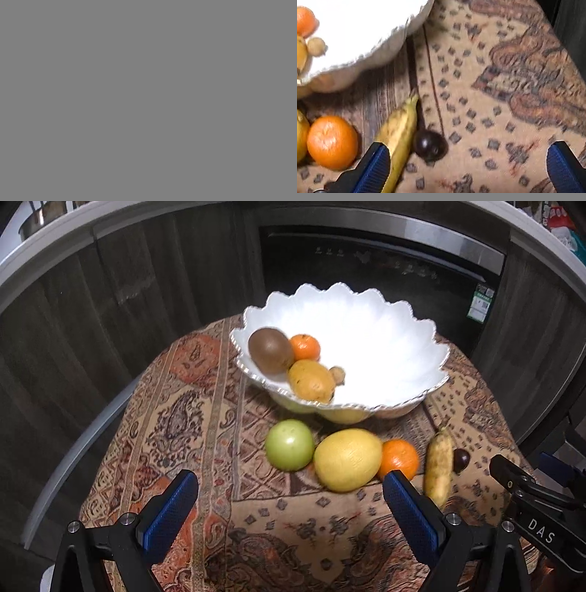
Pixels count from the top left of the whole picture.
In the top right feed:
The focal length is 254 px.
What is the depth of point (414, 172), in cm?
19.1
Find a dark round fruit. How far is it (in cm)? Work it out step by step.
Location: (429, 144)
Edges: (416, 132), (442, 157)
Span in pixels = √((442 - 416)² + (157 - 132)²) = 36 px
Real span ≈ 2.8 cm
Depth = focal length × real span / span in pixels = 254 × 2.8 / 36 = 19.8 cm
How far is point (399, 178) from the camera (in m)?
0.188
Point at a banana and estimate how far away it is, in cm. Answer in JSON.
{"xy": [398, 139], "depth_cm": 18.5}
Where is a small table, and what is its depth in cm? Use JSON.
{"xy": [546, 81], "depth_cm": 24.4}
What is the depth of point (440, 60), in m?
0.265
